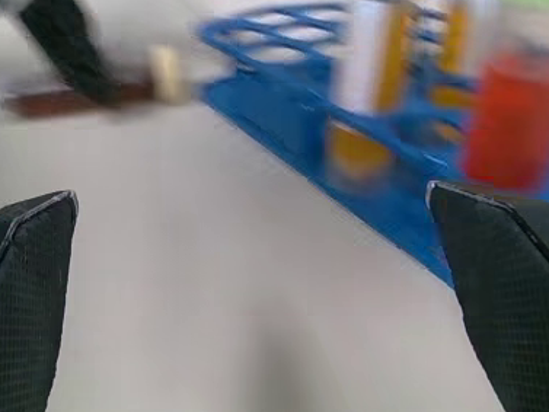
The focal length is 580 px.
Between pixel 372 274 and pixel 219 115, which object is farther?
pixel 219 115

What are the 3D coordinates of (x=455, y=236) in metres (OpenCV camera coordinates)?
(0.030, 0.005, 0.100)

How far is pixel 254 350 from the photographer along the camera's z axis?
0.645 feet

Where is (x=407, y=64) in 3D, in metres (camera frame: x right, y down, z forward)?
(0.053, -0.057, 0.240)

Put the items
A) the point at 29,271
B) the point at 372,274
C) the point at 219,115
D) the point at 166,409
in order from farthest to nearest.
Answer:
the point at 219,115, the point at 372,274, the point at 166,409, the point at 29,271

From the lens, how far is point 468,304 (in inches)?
3.73

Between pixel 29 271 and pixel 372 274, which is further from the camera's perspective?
pixel 372 274

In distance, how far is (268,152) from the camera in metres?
0.303

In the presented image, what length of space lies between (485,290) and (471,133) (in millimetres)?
122

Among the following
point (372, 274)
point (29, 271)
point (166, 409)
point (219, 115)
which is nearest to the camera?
point (29, 271)

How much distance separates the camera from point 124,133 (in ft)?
1.048

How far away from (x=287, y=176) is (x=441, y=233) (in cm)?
18.3

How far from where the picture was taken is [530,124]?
18.4 centimetres

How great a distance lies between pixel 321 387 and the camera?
0.185 m

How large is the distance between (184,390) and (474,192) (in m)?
0.123

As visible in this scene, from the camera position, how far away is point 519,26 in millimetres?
169

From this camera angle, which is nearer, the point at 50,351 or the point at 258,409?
the point at 50,351

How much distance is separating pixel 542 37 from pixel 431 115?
7.3cm

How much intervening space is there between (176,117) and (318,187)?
0.347 ft

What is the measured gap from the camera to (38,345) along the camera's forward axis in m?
0.078

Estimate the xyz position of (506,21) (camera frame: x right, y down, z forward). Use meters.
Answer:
(0.066, -0.053, 0.172)

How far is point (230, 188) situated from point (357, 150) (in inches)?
2.49

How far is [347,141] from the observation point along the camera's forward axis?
0.253 meters
